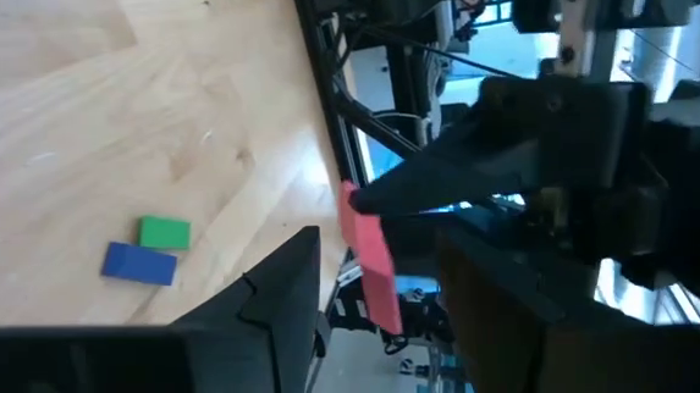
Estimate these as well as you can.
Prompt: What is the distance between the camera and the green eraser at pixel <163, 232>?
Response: 10.2 inches.

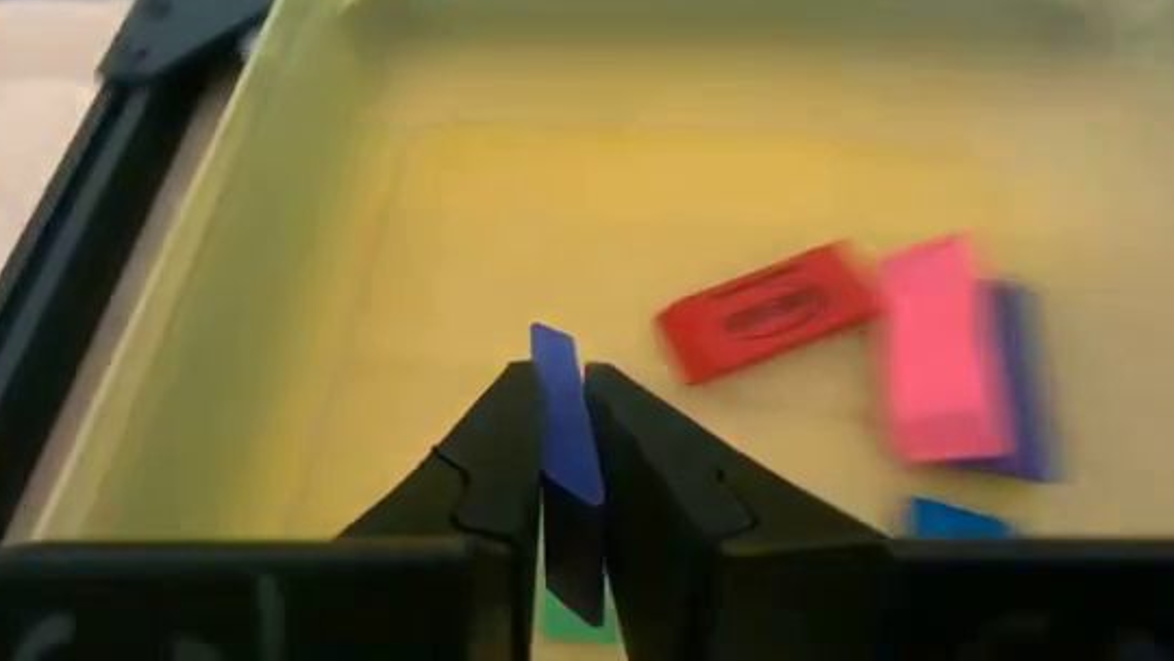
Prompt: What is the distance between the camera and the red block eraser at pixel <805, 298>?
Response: 6.8 inches.

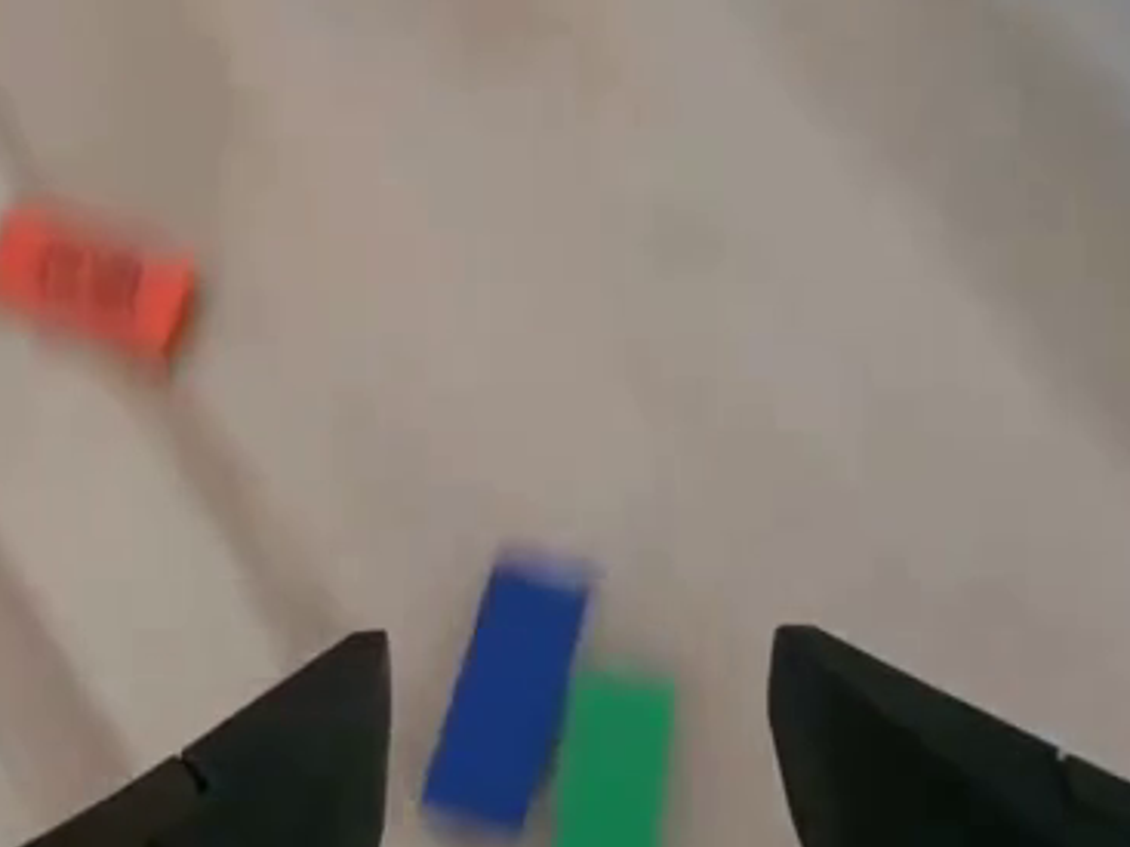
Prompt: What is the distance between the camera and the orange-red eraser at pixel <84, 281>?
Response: 8.1 inches.

